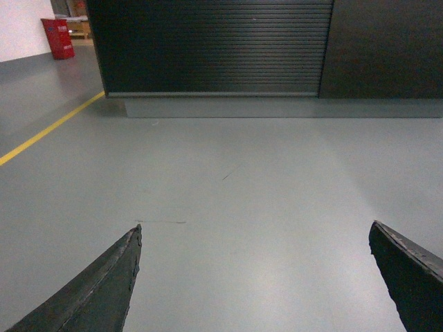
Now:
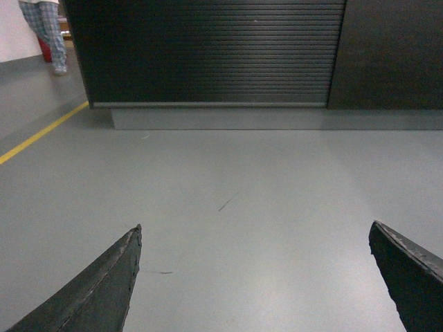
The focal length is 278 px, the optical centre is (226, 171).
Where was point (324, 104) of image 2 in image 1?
[316, 93]
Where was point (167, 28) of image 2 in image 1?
[175, 26]
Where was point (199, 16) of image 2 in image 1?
[203, 15]
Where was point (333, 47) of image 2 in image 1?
[323, 42]
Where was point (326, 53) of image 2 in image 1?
[317, 48]
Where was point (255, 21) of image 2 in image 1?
[253, 19]
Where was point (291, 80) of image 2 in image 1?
[286, 72]
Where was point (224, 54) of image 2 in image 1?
[226, 49]
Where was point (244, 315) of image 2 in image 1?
[243, 253]
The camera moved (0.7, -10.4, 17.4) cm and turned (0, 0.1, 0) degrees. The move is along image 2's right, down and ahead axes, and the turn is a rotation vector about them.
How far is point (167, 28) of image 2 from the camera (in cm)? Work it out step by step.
In image 1: (175, 26)
Lens distortion: small
Corrected for the turn = (175, 26) rotated by (0, -0.1, 0) degrees = (174, 26)
Parallax in x = 174 - 167 = 7 px, too small to triangulate
Depth by eye: about 137.9 cm
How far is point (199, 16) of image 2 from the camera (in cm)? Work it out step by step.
In image 1: (203, 15)
Lens distortion: small
Corrected for the turn = (203, 15) rotated by (0, -0.1, 0) degrees = (203, 15)
Parallax in x = 203 - 199 = 4 px, too small to triangulate
Depth by eye: about 135.1 cm
